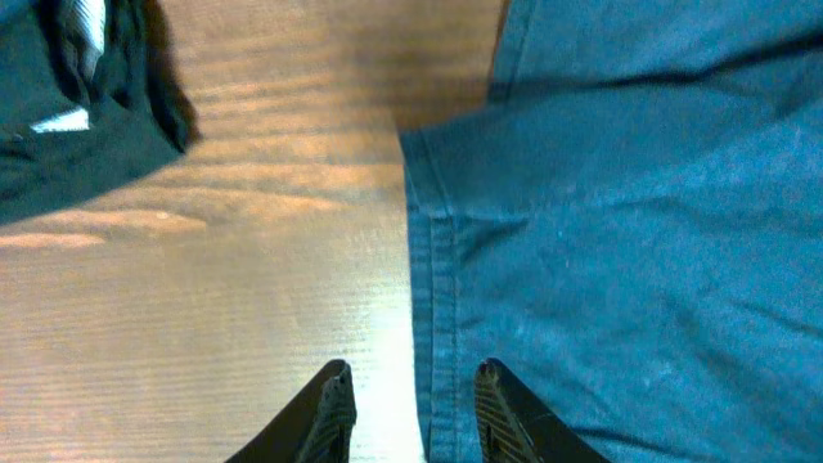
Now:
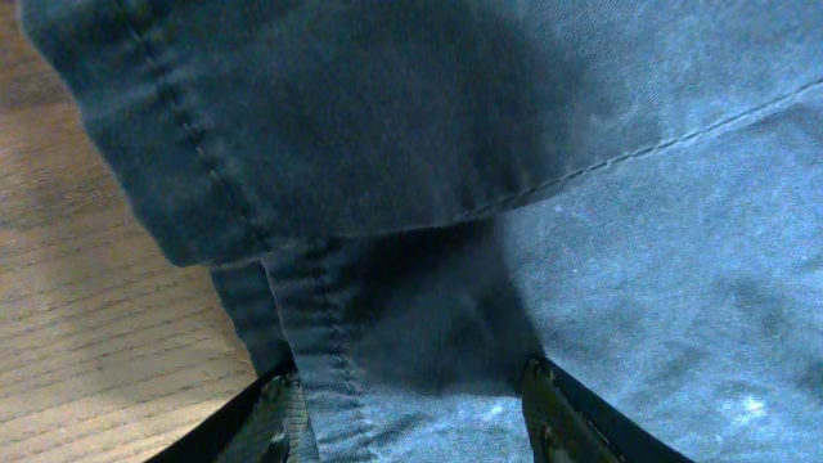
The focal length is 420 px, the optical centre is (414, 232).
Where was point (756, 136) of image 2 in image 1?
[666, 217]
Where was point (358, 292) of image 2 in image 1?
[468, 253]
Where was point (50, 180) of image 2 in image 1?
[368, 190]
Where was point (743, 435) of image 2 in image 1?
[667, 387]
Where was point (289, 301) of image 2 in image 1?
[440, 251]
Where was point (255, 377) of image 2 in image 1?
on the gripper
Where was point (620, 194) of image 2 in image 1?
[593, 233]
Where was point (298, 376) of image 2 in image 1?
on the gripper
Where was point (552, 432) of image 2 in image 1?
on the gripper
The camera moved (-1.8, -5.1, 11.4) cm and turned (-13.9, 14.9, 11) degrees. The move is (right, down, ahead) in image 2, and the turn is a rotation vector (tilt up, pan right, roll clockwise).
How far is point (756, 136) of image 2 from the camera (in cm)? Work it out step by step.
Match in image 1: (666, 217)
Lens distortion: small
Without the rotation = (666, 217) rotated by (13.9, -14.9, -11) degrees = (527, 84)
Disparity in x = 527 - 756 = -229 px
Pixels from centre = 527 - 414 = 113 px
Depth = (focal length * move right - pixels from centre * move ahead) / disparity = (420 * (-1.8) - 113 * 11.4) / (-229) = (-756 - 1288.2) / (-229) = -2044.2 / (-229) = 8.9 cm
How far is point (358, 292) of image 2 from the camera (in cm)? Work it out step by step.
Match in image 1: (468, 253)
Lens distortion: small
Without the rotation = (468, 253) rotated by (13.9, -14.9, -11) degrees = (351, 150)
Disparity in y = 150 - 292 = -142 px
Pixels from centre = 150 - 232 = -82 px
Depth = (focal length * move down - pixels from centre * move ahead) / disparity = (420 * (-5.1) - (-82) * 11.4) / (-142) = (-2142 - (-934.8)) / (-142) = -1207.2 / (-142) = 8.5 cm
